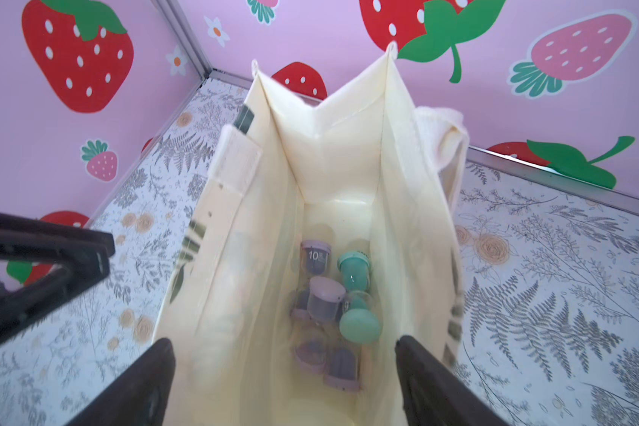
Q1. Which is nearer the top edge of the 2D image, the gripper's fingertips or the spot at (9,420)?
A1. The gripper's fingertips

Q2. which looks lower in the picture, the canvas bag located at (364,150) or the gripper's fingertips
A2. The gripper's fingertips

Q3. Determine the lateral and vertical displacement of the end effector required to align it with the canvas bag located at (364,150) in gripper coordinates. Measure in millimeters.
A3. Right 71 millimeters / up 30 millimeters

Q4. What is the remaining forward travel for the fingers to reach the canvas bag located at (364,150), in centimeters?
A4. About 16.5 centimeters

